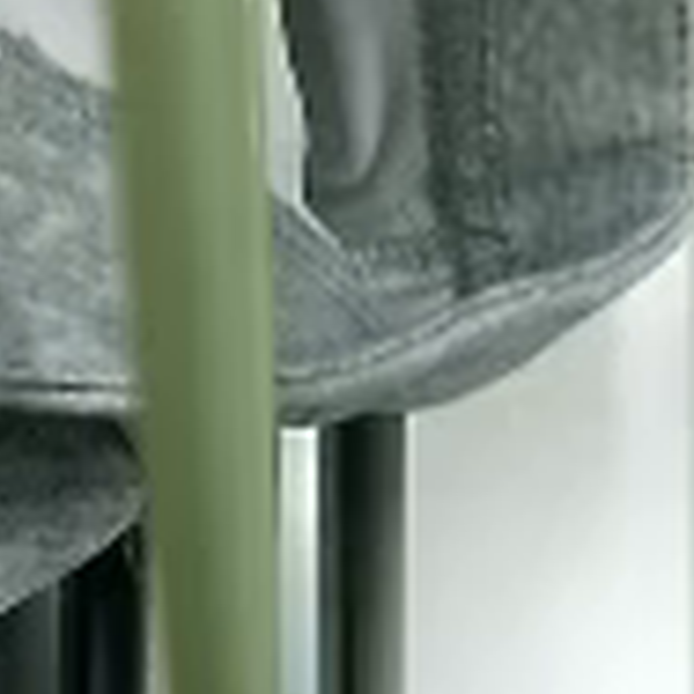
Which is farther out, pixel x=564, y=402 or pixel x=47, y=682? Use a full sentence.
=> Of pixel x=564, y=402 and pixel x=47, y=682, the more remote from the camera is pixel x=564, y=402.
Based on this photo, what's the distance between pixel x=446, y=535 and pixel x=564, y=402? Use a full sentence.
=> Between pixel x=446, y=535 and pixel x=564, y=402, the distance is 34 millimeters.
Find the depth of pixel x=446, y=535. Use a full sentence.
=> The estimated depth of pixel x=446, y=535 from the camera is 306 millimeters.
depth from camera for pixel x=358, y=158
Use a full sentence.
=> Seen from the camera, pixel x=358, y=158 lies at a depth of 272 millimeters.
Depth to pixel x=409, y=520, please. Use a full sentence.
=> The z-distance from the camera to pixel x=409, y=520 is 304 millimeters.
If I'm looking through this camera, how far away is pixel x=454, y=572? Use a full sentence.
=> In this image, the depth of pixel x=454, y=572 is roughly 306 millimeters.
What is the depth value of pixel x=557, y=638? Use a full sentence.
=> The depth of pixel x=557, y=638 is 314 millimeters.
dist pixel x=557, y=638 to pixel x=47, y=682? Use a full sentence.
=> A straight line from pixel x=557, y=638 to pixel x=47, y=682 would be 94 millimeters long.
